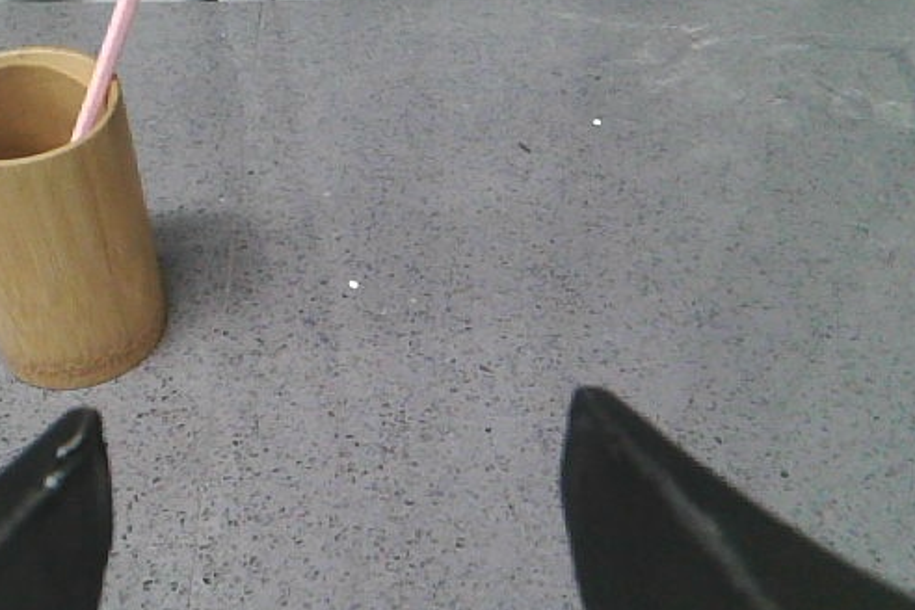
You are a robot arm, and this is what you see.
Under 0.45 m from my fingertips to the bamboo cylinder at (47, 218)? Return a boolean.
True

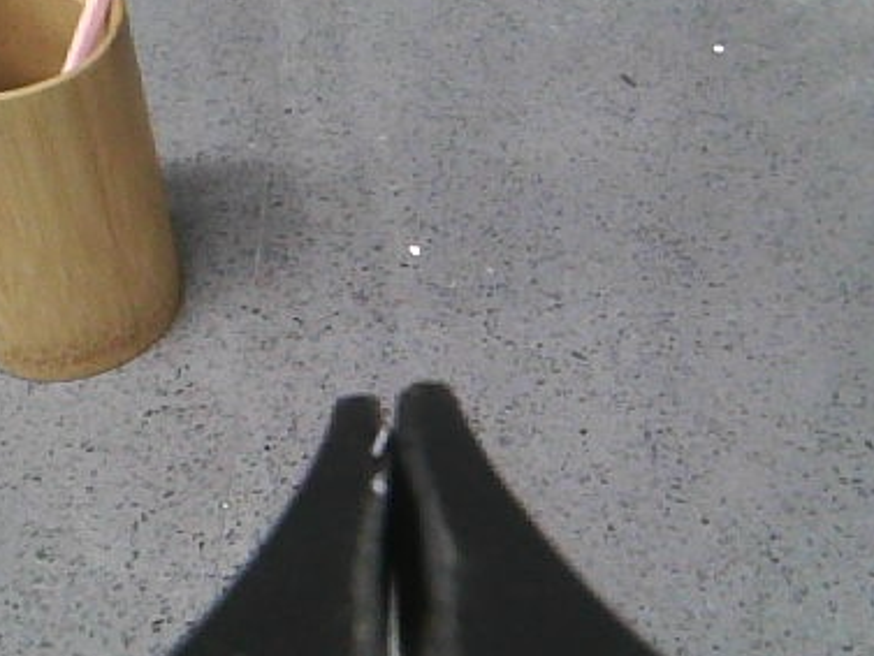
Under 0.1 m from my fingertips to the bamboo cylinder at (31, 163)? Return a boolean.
False

